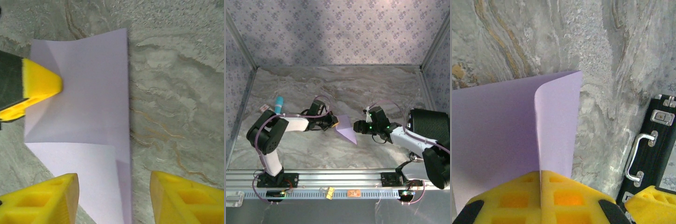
**What horizontal-and-vertical displacement aligns the gripper with the half-folded sheet near x=493, y=135? (in cm)**
2.2 centimeters left, 2.4 centimeters up

**What advance is still needed to bring the fingertips level with the half-folded sheet near x=493, y=135? (in cm)**
about 0.5 centimeters

